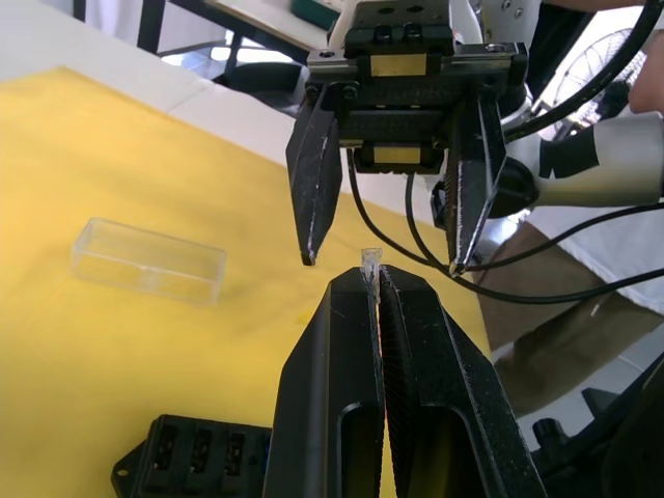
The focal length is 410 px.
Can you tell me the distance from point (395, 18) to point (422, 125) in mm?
39

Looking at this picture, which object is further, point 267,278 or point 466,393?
point 267,278

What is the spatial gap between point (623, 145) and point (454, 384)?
0.321m

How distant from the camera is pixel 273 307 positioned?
0.299 m

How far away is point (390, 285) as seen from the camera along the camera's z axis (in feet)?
0.274

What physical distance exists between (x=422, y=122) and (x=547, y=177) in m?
0.208

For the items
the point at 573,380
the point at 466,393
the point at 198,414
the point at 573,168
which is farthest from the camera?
the point at 573,380

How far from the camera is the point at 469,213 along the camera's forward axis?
0.377 feet

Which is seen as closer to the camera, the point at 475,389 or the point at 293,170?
the point at 475,389

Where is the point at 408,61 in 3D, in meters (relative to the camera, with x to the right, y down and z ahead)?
(0.027, -0.064, 0.144)

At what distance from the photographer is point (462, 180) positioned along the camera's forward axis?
0.399 feet

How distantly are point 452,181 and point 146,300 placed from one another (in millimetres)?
213

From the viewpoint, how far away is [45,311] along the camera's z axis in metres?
0.229

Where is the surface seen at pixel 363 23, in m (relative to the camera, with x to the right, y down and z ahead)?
(0.012, -0.082, 0.152)

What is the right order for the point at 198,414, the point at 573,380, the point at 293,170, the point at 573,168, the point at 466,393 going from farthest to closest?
the point at 573,380 > the point at 573,168 > the point at 198,414 > the point at 293,170 > the point at 466,393

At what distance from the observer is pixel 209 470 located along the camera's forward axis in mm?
177

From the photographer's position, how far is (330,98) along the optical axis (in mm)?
150

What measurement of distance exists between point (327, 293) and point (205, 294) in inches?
8.78

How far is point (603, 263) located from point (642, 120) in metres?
0.514

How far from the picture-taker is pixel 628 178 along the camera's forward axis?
11.89 inches

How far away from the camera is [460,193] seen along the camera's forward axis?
0.392ft

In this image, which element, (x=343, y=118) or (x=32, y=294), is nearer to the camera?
(x=343, y=118)

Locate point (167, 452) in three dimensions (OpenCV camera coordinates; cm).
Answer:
(-7.3, 9.2, 18.1)
